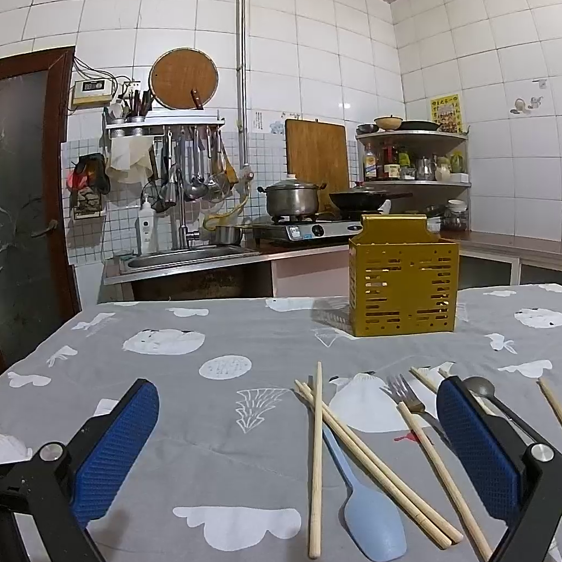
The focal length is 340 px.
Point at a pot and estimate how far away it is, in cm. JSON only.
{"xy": [290, 196], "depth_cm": 148.9}
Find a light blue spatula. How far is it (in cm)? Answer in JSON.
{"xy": [372, 517], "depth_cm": 16.3}
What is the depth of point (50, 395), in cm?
28.6
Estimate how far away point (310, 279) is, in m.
1.43
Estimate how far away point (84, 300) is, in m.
1.43
